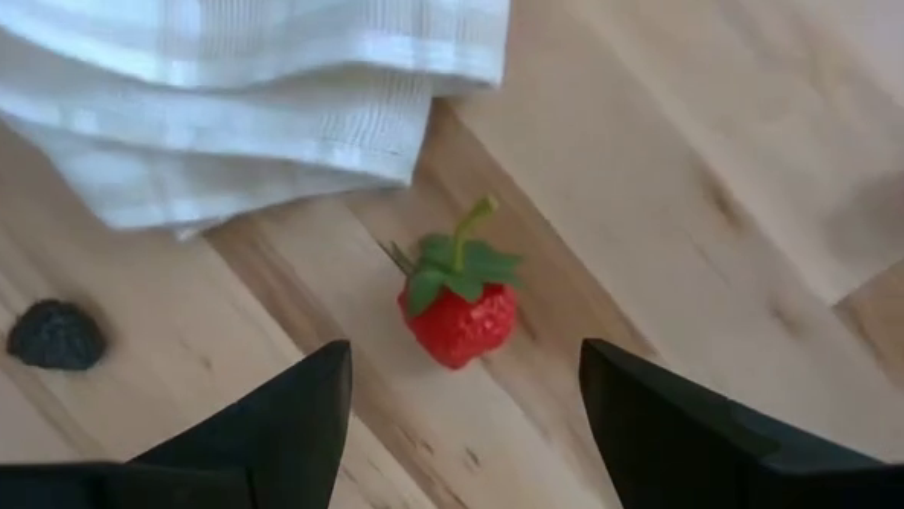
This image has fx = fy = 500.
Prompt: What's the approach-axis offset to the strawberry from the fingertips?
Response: 0.02m

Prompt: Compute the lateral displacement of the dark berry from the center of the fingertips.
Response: 0.13m left

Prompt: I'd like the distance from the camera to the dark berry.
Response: 0.16m

